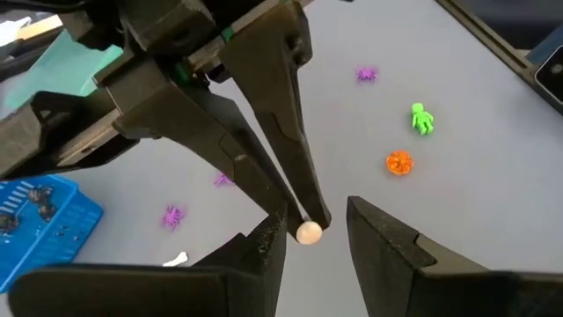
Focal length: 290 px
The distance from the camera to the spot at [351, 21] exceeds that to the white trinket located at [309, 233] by 0.293 m.
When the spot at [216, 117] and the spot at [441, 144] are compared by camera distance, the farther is the spot at [441, 144].
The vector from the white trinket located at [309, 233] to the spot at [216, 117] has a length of 0.055 m.
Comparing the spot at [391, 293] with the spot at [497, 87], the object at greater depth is the spot at [497, 87].
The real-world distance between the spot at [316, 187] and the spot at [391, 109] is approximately 0.243 m.
